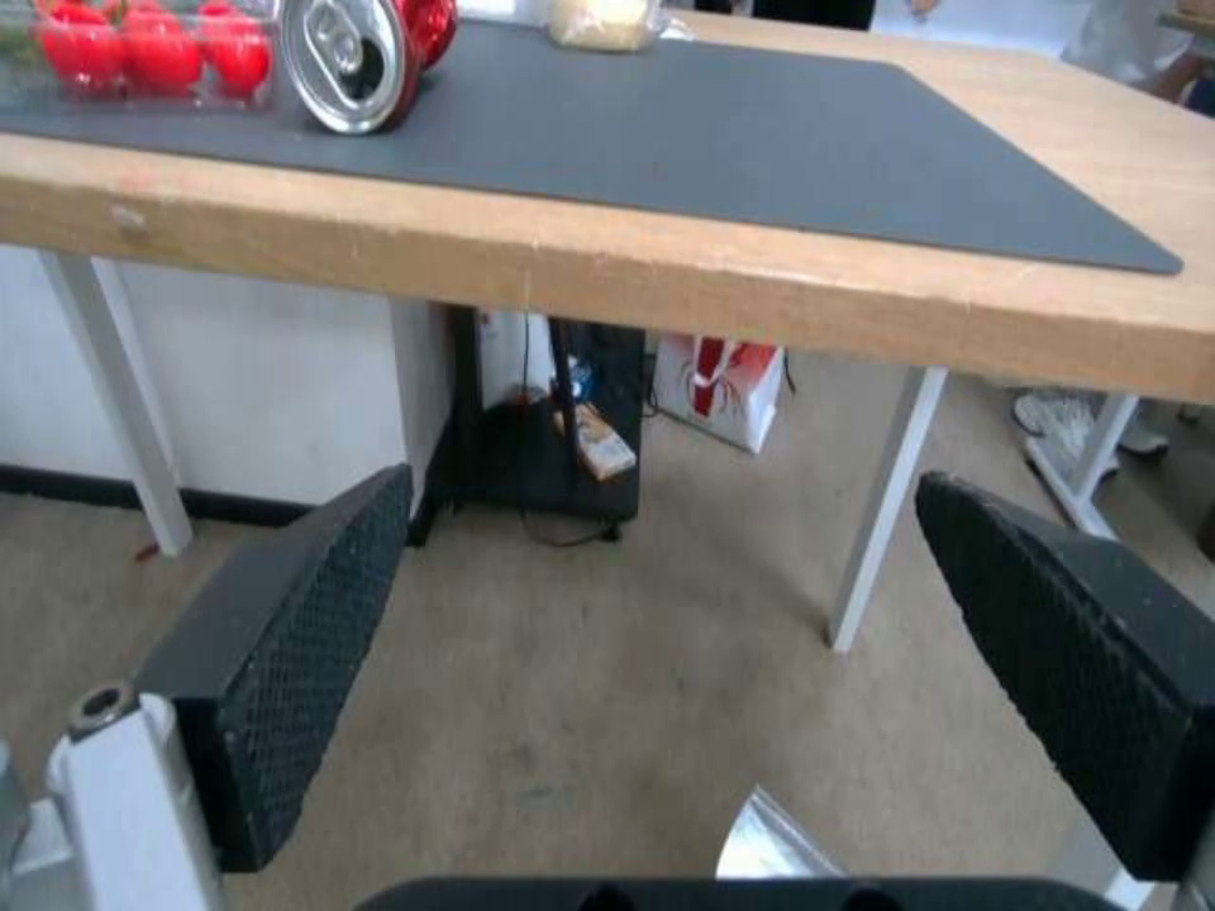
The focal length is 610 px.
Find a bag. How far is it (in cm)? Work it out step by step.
Location: (715, 384)
Edge pixels: (654, 381), (775, 401)
Size in pixels = sqrt((775 - 654)**2 + (401 - 381)**2) = 123 px
Actual size ~ 29.0 cm
Depth = focal length * actual size / size in pixels = 610 * 29.0 / 123 = 143.8 cm
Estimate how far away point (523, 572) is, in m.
1.137
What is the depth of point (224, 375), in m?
1.018
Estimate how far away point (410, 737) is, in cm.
90.1
